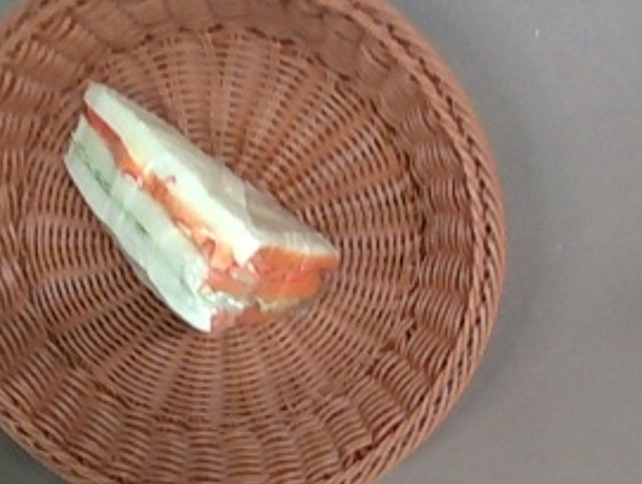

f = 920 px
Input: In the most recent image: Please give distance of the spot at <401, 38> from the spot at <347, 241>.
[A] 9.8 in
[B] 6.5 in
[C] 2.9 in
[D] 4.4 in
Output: [D]
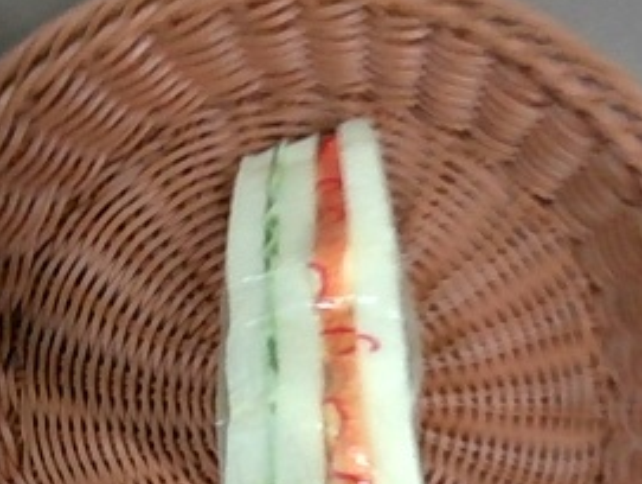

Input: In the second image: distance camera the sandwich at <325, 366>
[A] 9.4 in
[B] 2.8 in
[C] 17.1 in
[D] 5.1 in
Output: [A]
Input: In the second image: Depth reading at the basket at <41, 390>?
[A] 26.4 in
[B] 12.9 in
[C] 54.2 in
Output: [B]
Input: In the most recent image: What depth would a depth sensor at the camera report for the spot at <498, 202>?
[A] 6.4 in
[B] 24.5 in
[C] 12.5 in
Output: [C]
